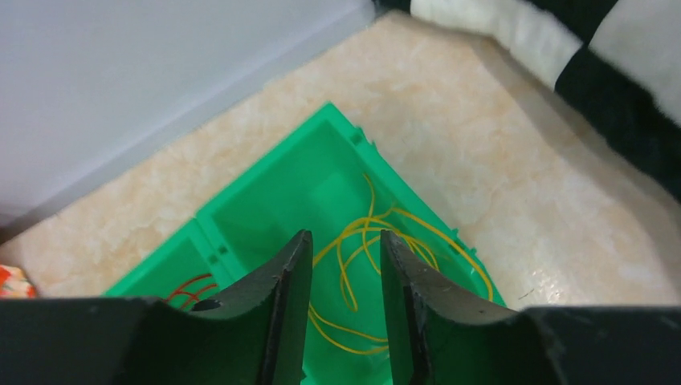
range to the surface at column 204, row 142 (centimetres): 34
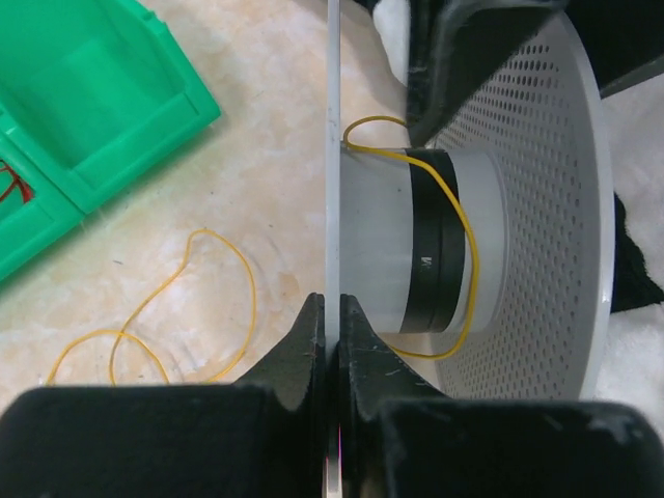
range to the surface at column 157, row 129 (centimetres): 31
